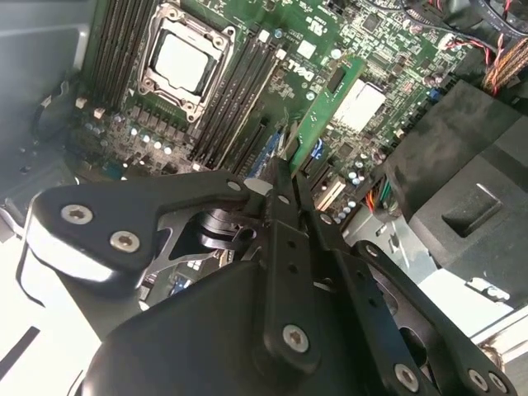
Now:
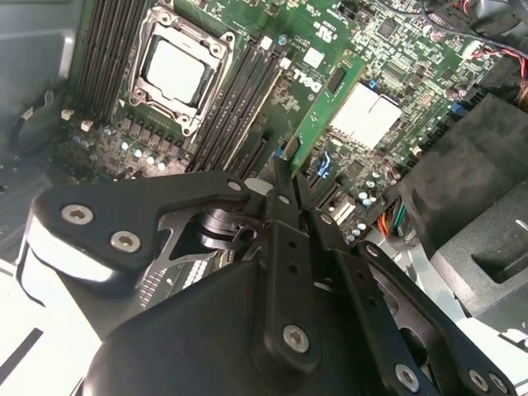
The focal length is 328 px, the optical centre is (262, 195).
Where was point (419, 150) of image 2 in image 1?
[402, 132]
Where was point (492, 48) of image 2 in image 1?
[463, 39]
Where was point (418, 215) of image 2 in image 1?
[399, 187]
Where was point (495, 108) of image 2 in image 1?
[464, 92]
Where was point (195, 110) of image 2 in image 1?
[199, 98]
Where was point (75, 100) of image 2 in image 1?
[88, 89]
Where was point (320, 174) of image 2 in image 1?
[313, 155]
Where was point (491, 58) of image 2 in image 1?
[463, 48]
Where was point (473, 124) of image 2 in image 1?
[447, 107]
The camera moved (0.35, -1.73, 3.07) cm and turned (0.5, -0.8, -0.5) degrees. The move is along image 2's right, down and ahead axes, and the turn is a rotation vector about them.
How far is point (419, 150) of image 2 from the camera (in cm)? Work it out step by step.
In image 1: (402, 132)
Lens distortion: small
With the camera's turn undone = (402, 132) rotated by (-0.5, 0.8, 0.5) degrees = (408, 136)
Disparity in y = 136 - 150 = -14 px
Pixels from centre = 136 - 195 = -59 px
Depth = (focal length * move down - pixels from centre * move ahead) / disparity = (328 * (-1.73) - (-59) * 3.07) / (-14) = (-567.44 - (-181.13)) / (-14) = -386.31 / (-14) = 27.6 cm
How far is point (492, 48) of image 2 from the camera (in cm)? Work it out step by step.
In image 1: (463, 39)
Lens distortion: small
With the camera's turn undone = (463, 39) rotated by (-0.5, 0.8, 0.5) degrees = (470, 43)
Disparity in x = 470 - 492 = -22 px
Pixels from centre = 470 - 262 = 208 px
Depth = (focal length * move right - pixels from centre * move ahead) / disparity = (328 * 0.35 - 208 * 3.07) / (-22) = (114.8 - 638.56) / (-22) = -523.76 / (-22) = 23.8 cm
